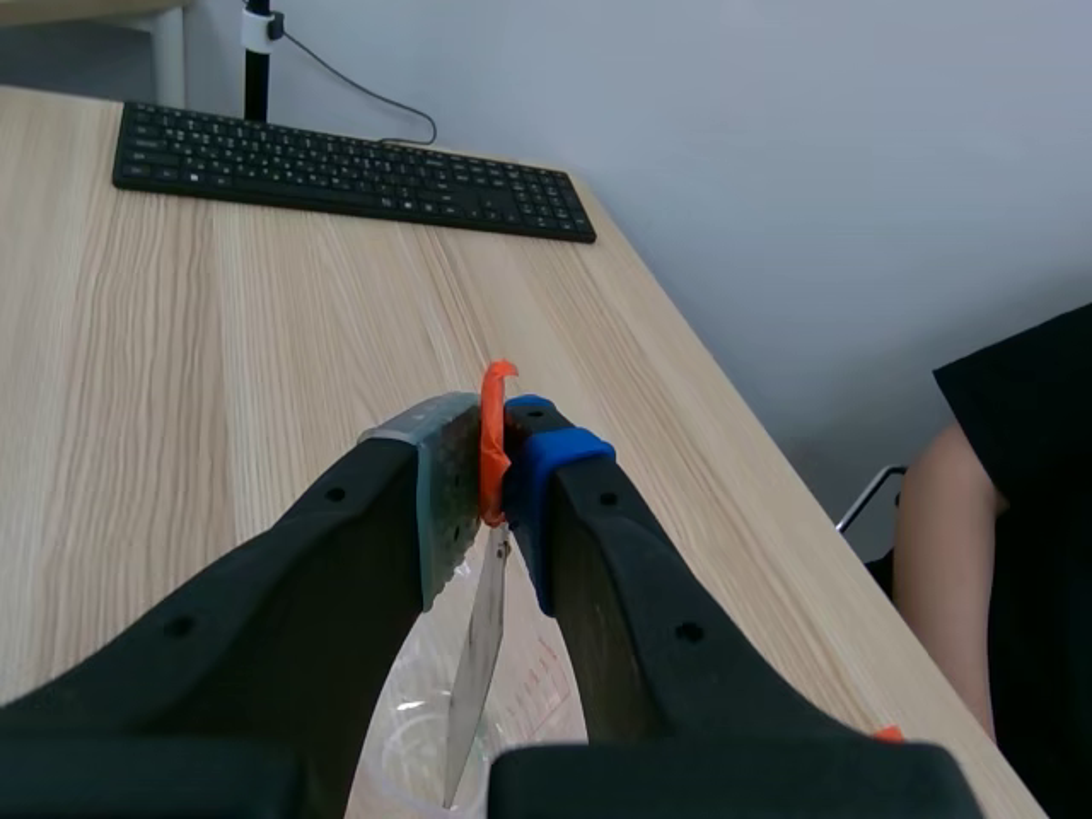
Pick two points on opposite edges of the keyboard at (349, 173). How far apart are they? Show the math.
Real size ≈ 40.8 cm
Opposite edges: (116, 144), (578, 202)
Size in the image = √((578 − 116)² + (202 − 144)²) = 466 px
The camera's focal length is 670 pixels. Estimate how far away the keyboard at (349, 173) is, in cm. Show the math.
Distance = focal length × real size / size in the image = 670 × 40.8 / 466 = 58.7 cm
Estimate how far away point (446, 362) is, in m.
0.48
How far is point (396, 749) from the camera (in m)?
0.29
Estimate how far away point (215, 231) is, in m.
0.50
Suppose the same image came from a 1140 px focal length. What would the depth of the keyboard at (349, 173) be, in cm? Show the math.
Distance = focal length × real size / size in the image = 1140 × 40.8 / 466 = 99.8 cm
